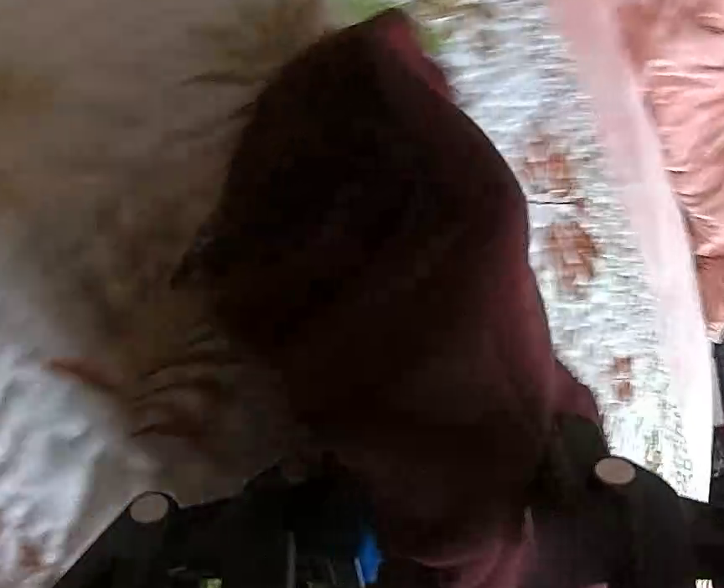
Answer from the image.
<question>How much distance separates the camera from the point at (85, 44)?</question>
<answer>0.124 meters</answer>
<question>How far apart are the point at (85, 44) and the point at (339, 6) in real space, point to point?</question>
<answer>0.131 meters</answer>
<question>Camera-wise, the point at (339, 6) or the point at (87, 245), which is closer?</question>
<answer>the point at (87, 245)</answer>
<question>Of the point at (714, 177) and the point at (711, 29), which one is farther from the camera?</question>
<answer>the point at (714, 177)</answer>
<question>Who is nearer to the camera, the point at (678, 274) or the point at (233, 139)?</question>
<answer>the point at (233, 139)</answer>
